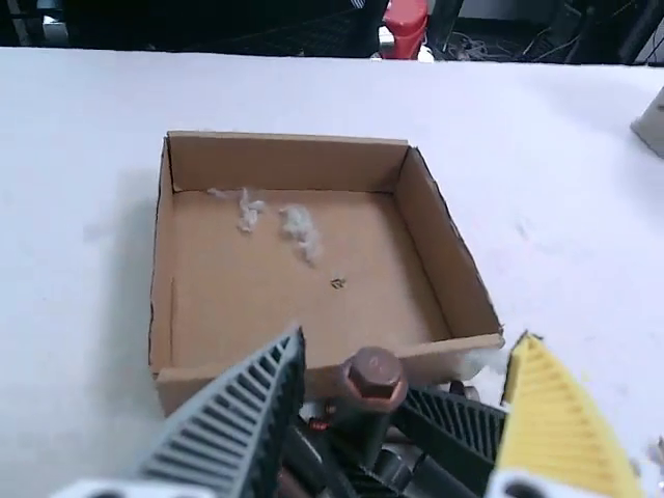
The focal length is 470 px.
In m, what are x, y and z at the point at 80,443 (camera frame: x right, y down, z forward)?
(-0.104, 0.080, 0.194)

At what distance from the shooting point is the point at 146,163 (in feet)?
1.01

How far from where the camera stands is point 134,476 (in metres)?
0.08

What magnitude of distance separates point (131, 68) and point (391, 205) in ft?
0.79

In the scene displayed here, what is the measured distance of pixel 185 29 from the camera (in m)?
0.57

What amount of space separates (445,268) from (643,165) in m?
0.26

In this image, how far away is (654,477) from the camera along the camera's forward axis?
0.733 ft

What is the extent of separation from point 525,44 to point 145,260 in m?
1.91

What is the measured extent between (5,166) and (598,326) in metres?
0.37

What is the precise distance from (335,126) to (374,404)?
0.900 ft

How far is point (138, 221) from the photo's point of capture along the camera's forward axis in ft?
0.90

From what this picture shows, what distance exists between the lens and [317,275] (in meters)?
0.27

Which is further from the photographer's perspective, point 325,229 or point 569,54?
point 569,54

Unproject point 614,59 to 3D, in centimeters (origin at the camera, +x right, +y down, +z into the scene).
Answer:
(87.2, -58.8, 144.8)

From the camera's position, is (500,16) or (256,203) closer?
(256,203)

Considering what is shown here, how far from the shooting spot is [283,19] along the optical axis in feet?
1.95

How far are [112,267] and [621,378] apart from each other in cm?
28.2

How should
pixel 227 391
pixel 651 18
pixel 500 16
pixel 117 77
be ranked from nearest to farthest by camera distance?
pixel 227 391
pixel 117 77
pixel 651 18
pixel 500 16

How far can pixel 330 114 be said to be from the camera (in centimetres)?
38.0

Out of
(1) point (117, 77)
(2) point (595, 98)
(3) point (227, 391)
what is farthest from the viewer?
(2) point (595, 98)

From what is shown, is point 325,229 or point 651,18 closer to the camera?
point 325,229

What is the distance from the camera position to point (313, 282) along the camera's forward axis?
26.3 cm

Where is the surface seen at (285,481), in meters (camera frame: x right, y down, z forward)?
(-0.019, 0.094, 0.190)
